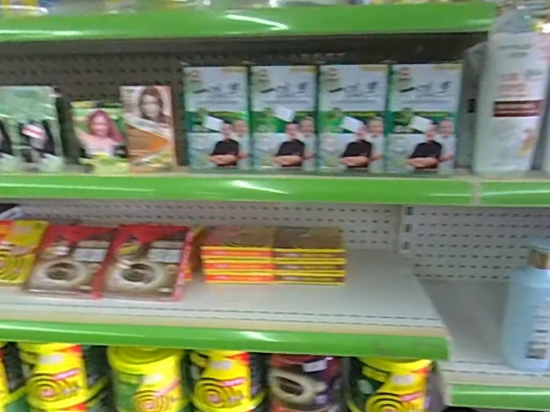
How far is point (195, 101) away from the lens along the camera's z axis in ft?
1.934

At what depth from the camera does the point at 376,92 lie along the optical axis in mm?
565

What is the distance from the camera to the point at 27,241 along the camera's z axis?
83.9 centimetres

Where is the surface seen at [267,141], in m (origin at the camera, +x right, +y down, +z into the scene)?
(-0.011, -0.092, 0.599)

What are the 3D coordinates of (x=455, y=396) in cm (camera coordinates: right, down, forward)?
(29.4, 31.0, 67.6)

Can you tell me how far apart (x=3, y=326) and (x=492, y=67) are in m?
0.876

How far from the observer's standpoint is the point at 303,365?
704mm

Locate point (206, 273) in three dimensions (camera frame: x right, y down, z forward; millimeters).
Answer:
(-138, 135, 836)

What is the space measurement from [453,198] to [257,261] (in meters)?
0.397

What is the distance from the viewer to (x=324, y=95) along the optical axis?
57.5 cm

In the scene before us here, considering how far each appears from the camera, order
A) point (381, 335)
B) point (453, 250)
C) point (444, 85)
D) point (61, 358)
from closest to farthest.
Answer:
point (444, 85), point (381, 335), point (61, 358), point (453, 250)

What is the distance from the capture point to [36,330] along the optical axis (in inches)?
27.13

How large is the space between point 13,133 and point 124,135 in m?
0.173

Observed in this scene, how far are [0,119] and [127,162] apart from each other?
7.82 inches

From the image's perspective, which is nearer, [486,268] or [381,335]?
[381,335]

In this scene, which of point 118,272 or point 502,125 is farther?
point 118,272

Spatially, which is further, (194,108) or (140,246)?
(140,246)

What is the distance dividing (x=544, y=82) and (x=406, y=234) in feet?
1.671

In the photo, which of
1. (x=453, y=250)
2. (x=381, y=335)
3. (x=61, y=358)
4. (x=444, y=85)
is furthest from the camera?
(x=453, y=250)

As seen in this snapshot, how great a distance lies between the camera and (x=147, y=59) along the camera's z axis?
3.073ft

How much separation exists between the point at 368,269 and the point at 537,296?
1.338ft

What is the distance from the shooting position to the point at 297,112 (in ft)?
1.922

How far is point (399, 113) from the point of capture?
58.5cm
